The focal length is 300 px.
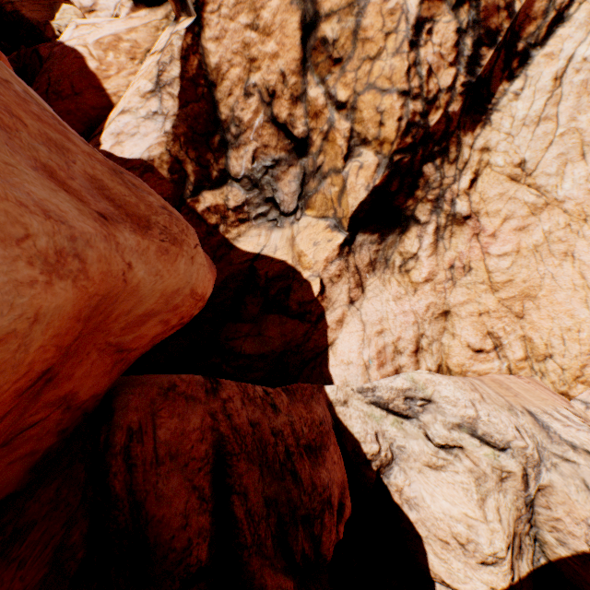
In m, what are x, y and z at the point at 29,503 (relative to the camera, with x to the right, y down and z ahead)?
(-4.94, 3.88, 5.48)

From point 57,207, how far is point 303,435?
24.5 ft

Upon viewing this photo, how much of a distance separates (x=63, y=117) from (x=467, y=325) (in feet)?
72.4

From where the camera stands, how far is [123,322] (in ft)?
17.8

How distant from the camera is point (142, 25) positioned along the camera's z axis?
54.7ft

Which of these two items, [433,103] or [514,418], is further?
[433,103]

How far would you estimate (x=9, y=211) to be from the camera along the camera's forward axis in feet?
8.41

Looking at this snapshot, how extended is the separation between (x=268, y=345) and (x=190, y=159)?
9.97 m

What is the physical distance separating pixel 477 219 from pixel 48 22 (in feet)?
128

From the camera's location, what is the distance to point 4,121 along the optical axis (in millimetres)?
3377

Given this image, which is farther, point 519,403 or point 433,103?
point 433,103

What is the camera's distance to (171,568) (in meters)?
5.38

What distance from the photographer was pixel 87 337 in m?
4.57

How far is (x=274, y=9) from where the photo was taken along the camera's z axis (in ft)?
40.6

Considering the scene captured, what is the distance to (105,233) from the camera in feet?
13.2

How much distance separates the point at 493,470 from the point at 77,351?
37.9 feet

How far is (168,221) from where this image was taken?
20.9ft

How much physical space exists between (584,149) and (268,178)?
14129mm

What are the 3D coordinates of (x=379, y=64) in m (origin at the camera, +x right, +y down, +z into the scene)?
(3.25, -8.91, 11.38)

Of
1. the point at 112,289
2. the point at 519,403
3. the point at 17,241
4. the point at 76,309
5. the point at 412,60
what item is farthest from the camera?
the point at 412,60

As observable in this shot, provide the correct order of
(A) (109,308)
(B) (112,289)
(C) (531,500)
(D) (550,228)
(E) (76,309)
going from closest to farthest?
1. (E) (76,309)
2. (B) (112,289)
3. (A) (109,308)
4. (C) (531,500)
5. (D) (550,228)

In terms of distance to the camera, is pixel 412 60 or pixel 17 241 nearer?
pixel 17 241

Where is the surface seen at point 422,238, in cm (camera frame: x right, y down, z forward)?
(607, -270, 1403)
